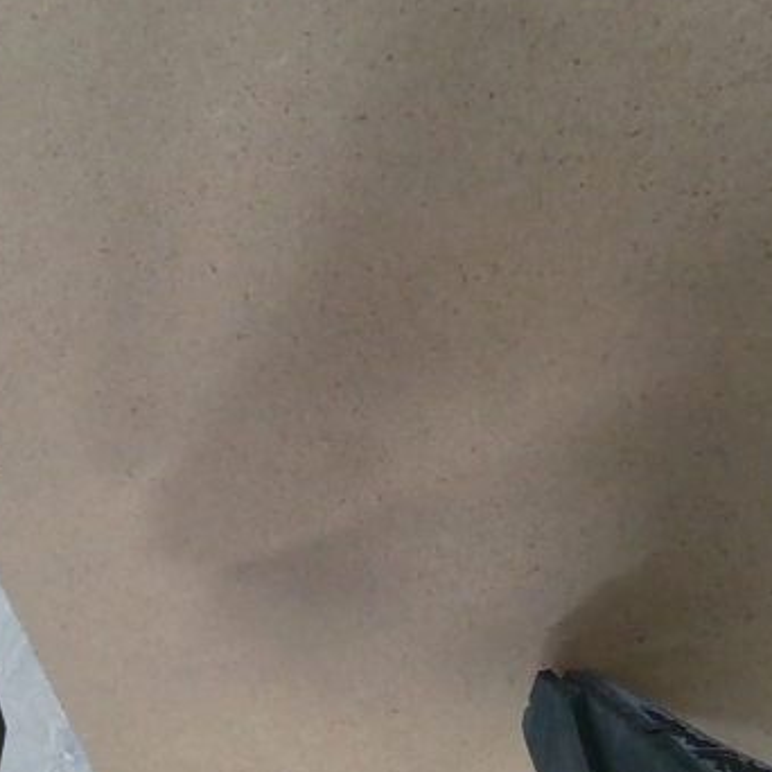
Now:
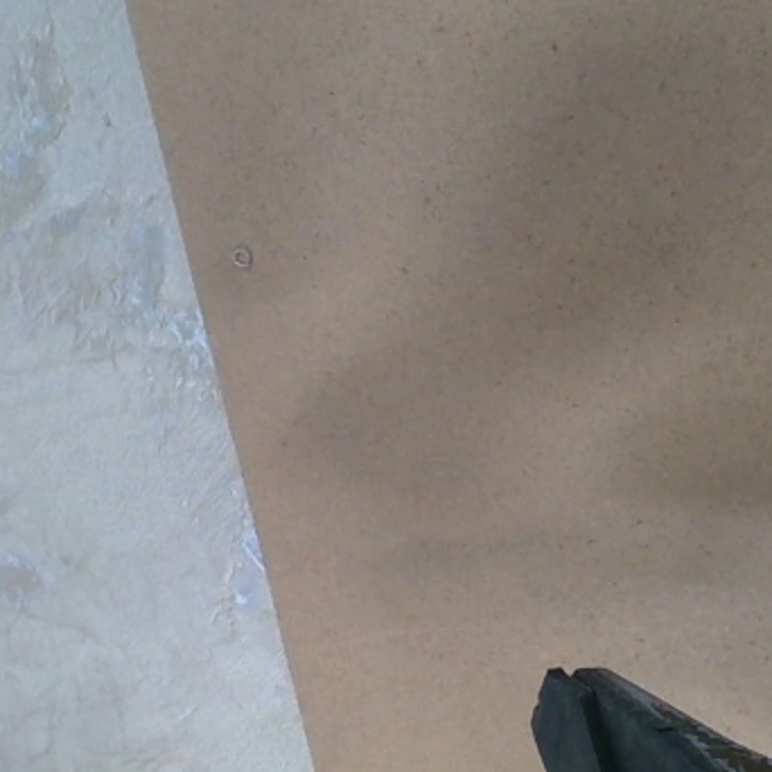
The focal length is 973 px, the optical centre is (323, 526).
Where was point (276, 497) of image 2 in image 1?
[70, 673]
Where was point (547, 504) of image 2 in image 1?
[309, 691]
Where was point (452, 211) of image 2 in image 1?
[160, 418]
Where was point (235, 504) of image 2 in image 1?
[42, 672]
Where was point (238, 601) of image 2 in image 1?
[66, 758]
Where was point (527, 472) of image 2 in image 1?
[284, 661]
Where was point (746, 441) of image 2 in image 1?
[474, 642]
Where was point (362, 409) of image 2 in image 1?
[125, 597]
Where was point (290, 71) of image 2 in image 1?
out of view
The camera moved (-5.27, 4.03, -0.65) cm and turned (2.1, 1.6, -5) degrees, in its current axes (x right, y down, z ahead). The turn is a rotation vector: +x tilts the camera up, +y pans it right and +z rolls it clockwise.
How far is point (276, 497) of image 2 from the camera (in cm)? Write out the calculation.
Same point in image 1: (70, 673)
Lens distortion: small
Corrected for the turn = (70, 673) rotated by (-2.1, -1.6, 5) degrees = (26, 687)
Shift in x = 26 - 276 = -250 px
Pixels from centre = 26 - 323 = -297 px
Depth = (focal length * move right - pixels from centre * move ahead) / shift = (973 * (-5.27) - (-297) * (-0.65)) / (-250) = (-5127.71 - 193.05) / (-250) = -5320.76 / (-250) = 21.3 cm
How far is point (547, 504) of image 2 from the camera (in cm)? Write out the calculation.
Same point in image 1: (309, 691)
Lens distortion: small
Corrected for the turn = (309, 691) rotated by (-2.1, -1.6, 5) degrees = (266, 725)
Shift in x = 266 - 547 = -281 px
Pixels from centre = 266 - 323 = -57 px
Depth = (focal length * move right - pixels from centre * move ahead) / shift = (973 * (-5.27) - (-57) * (-0.65)) / (-281) = (-5127.71 - 37.05) / (-281) = -5164.76 / (-281) = 18.4 cm
